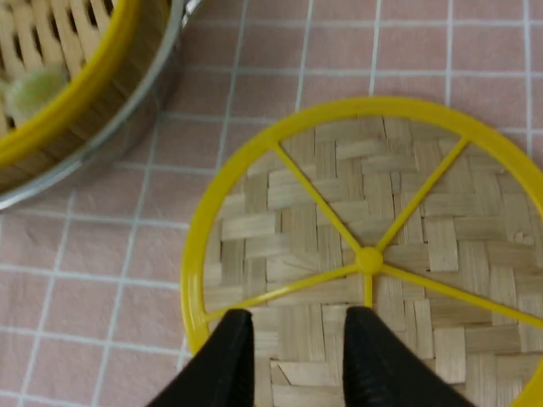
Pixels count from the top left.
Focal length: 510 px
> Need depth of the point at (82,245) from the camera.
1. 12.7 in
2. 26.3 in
1
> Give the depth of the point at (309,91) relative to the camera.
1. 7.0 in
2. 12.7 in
2
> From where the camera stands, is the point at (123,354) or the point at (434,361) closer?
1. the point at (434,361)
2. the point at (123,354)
1
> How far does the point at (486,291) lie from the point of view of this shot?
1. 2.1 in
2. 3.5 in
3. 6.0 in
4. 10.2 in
4
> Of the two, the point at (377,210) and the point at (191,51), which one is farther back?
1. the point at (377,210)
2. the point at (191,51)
2
